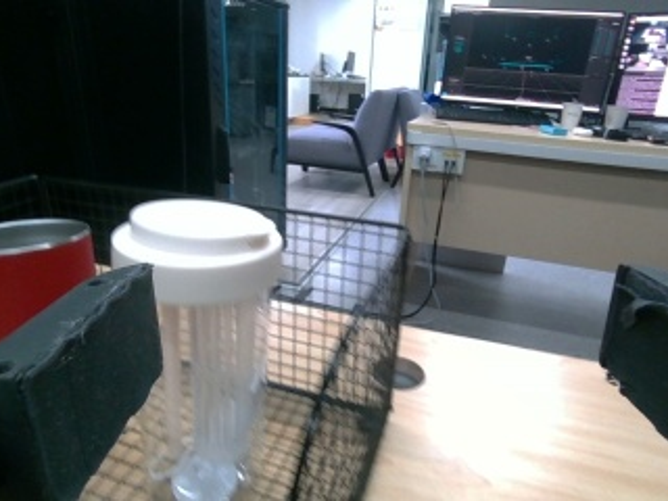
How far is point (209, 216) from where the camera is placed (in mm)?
240

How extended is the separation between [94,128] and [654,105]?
1888mm

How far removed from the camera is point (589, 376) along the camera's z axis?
423mm

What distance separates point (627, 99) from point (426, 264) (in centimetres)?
104.6

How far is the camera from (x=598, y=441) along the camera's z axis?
0.350 m

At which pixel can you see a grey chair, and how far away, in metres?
(353, 130), 3.265 metres

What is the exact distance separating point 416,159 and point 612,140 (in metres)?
0.615

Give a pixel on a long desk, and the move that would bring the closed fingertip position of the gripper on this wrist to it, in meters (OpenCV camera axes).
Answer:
(591, 199), offset (0.801, -0.167, 1.295)

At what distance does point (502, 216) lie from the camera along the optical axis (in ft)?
4.929

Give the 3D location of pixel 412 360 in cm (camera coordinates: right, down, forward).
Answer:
(7.6, 10.6, 43.9)

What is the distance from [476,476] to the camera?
0.316 metres

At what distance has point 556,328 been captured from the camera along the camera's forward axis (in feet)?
5.660

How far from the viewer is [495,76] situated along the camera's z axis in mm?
1713

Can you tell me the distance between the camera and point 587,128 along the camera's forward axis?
1.573m

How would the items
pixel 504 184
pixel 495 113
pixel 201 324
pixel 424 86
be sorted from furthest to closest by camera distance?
pixel 424 86, pixel 495 113, pixel 504 184, pixel 201 324

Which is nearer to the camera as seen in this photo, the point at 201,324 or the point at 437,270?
the point at 201,324

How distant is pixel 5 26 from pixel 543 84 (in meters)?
1.712

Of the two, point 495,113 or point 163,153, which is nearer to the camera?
point 163,153

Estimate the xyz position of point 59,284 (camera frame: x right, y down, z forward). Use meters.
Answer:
(-0.183, 0.023, 0.305)
